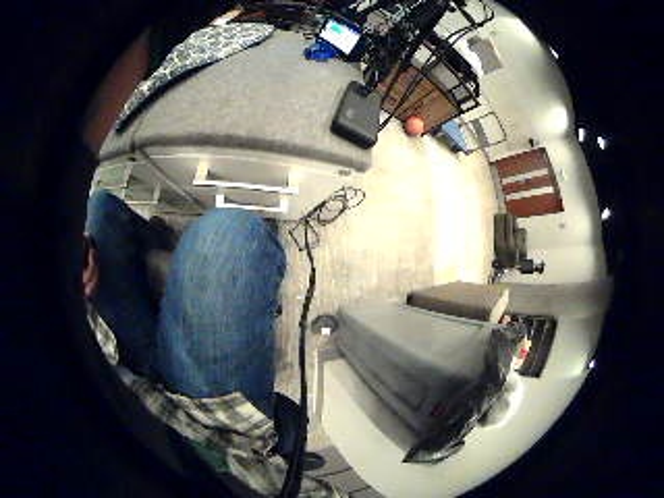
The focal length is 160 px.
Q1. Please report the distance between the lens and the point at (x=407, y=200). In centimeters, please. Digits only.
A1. 102.3

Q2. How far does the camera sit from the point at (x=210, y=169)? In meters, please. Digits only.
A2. 0.172

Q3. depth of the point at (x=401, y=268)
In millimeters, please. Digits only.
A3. 985

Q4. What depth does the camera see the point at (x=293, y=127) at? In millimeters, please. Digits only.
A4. 174

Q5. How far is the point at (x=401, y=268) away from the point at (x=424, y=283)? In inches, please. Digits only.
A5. 10.6

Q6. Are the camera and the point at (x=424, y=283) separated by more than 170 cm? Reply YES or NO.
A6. NO.

